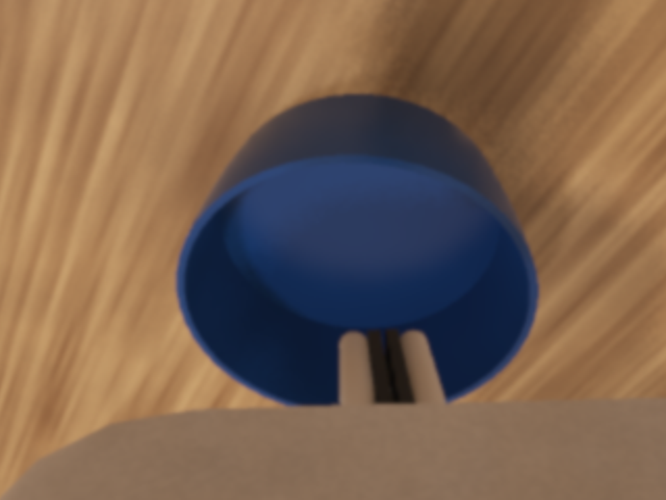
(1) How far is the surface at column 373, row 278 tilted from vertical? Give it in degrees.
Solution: 90
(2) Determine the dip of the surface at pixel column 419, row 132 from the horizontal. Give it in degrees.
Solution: 81
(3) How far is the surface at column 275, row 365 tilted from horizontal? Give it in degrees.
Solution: 83
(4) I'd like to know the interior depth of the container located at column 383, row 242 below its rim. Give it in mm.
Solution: 28
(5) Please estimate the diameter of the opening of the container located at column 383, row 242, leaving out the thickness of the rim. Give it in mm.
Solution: 81
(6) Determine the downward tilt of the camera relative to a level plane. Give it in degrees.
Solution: 49
